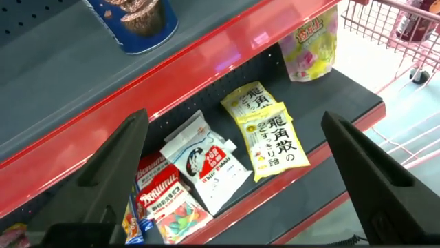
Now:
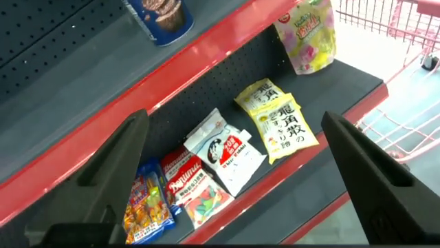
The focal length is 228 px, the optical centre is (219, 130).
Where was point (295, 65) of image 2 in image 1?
[290, 70]
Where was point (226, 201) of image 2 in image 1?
[203, 220]
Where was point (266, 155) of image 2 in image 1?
[251, 171]
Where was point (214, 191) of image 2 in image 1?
[191, 209]
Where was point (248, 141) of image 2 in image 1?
[232, 153]
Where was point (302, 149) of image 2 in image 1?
[291, 169]
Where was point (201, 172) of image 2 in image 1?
[177, 186]
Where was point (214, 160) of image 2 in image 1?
[193, 173]
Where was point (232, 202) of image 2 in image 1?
[210, 221]
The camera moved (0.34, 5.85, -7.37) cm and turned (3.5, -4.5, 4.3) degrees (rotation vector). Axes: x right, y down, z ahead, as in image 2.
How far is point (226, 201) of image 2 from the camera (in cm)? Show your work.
Match in image 1: (203, 220)
Lens distortion: small
Corrected for the turn = (203, 220) rotated by (-3.5, 4.5, -4.3) degrees = (228, 237)
Shift in y = 237 - 201 = 36 px
Pixels from centre = 237 - 130 = 107 px
Depth = (focal length * move down - pixels from centre * move ahead) / shift = (228 * 5.85 - 107 * (-7.37)) / 36 = (1333.8 - (-788.59)) / 36 = 2122.39 / 36 = 59.0 cm
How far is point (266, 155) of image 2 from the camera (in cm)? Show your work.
Match in image 1: (251, 171)
Lens distortion: small
Corrected for the turn = (251, 171) rotated by (-3.5, 4.5, -4.3) degrees = (274, 183)
Shift in y = 183 - 155 = 28 px
Pixels from centre = 183 - 130 = 53 px
Depth = (focal length * move down - pixels from centre * move ahead) / shift = (228 * 5.85 - 53 * (-7.37)) / 28 = (1333.8 - (-390.61)) / 28 = 1724.41 / 28 = 61.6 cm
